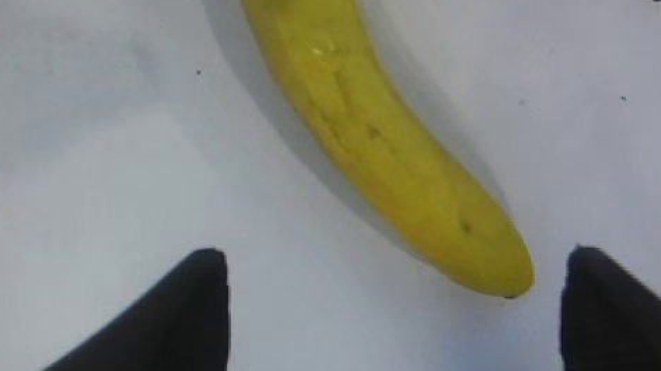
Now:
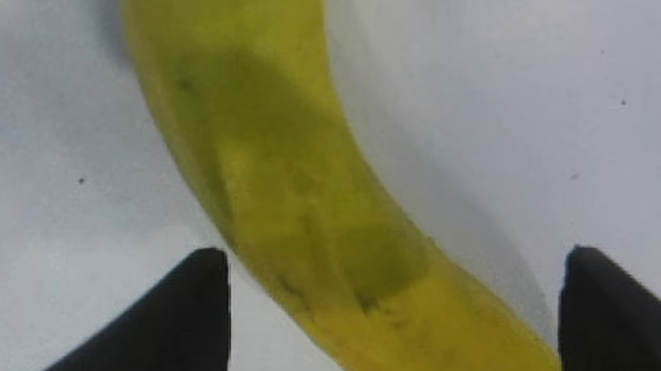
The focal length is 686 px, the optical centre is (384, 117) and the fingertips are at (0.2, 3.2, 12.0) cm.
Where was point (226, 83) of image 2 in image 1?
out of view
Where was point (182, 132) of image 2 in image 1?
[267, 15]
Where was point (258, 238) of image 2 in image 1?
[307, 80]
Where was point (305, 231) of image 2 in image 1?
[336, 81]
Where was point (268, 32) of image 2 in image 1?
out of view
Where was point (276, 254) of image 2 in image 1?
[317, 93]
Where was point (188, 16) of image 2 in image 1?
out of view
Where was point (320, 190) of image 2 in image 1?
[346, 56]
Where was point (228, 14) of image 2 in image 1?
out of view
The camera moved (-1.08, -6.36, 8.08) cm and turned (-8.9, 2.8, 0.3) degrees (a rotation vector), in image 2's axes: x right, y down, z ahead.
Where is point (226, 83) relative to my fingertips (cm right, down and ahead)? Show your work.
Same point in image 1: out of view, so can't triangulate
Estimated depth ≈ 10.8 cm
Right of the camera = (x - centre x) · depth / focal length = (226 - 384) · 10.8 / 686 = -2.5 cm
Down from the camera = (y - centre y) · depth / focal length = (83 - 117) · 10.8 / 686 = -0.5 cm
Offset = (right, down, depth) - fingertips = (-2.5, -0.5, 10.8) - (0.2, 3.2, 12.0) = (-2.7, -3.7, -1.2) cm
Is that point where the fingertips would close? no
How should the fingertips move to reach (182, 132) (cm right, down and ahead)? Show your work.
Same point in image 1: (267, 15)
Lens distortion: small
With the camera's turn undone = (267, 15) rotated by (8.9, -2.8, -0.3) degrees = (226, -98)
Shift in y = -98 - 132 = -230 px
Pixels from centre = -98 - 117 = -215 px
Depth = (focal length · move down - pixels from centre · move ahead) / shift = (686 · (-6.36) - (-215) · 8.08) / (-230) = (-4362.96 - (-1737.2)) / (-230) = -2625.76 / (-230) = 11.4 cm
Right of the camera = (x - centre x) · depth / focal length = (182 - 384) · 11.4 / 686 = -3.4 cm
Down from the camera = (y - centre y) · depth / focal length = (132 - 117) · 11.4 / 686 = 0.2 cm
Offset = (right, down, depth) - fingertips = (-3.4, 0.2, 11.4) - (0.2, 3.2, 12.0) = (-3.6, -3.0, -0.6) cm
Is that point where the fingertips would close? no
